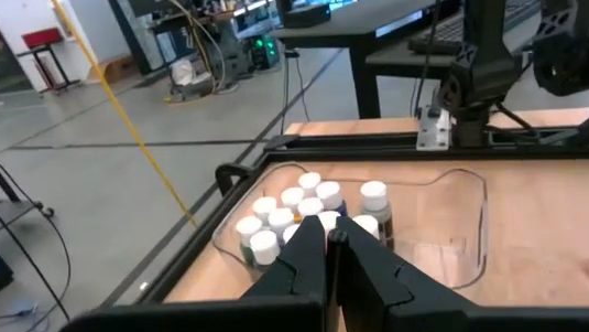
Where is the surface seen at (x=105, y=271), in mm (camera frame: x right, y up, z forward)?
(-986, -550, 1850)

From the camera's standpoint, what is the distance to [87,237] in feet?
7.128

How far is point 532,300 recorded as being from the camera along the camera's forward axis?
1.119 feet

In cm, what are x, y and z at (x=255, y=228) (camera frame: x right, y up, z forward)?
(-3.9, -6.4, 36.4)

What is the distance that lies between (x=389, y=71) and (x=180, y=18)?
3883 millimetres

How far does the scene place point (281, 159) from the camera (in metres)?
0.700

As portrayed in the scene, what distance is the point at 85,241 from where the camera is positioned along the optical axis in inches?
84.32

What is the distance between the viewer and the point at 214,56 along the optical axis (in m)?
4.507

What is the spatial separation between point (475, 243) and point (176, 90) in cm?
461.9

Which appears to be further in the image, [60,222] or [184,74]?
[184,74]

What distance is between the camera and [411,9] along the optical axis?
110.0 centimetres

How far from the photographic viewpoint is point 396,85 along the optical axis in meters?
2.872

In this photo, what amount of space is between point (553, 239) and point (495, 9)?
0.967 ft

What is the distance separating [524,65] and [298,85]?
3.502 m

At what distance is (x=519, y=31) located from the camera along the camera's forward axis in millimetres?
853

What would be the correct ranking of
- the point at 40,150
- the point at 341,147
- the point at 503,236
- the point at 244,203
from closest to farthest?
the point at 503,236 < the point at 244,203 < the point at 341,147 < the point at 40,150

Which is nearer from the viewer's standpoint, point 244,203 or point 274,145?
point 244,203

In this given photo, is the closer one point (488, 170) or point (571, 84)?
point (571, 84)

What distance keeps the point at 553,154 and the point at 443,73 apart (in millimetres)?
368

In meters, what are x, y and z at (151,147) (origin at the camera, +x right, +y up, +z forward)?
(-1.309, 0.172, 3.266)

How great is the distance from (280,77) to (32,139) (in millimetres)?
3099

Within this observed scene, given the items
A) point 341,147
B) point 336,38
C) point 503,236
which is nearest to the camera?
point 503,236

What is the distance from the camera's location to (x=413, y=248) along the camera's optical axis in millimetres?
435
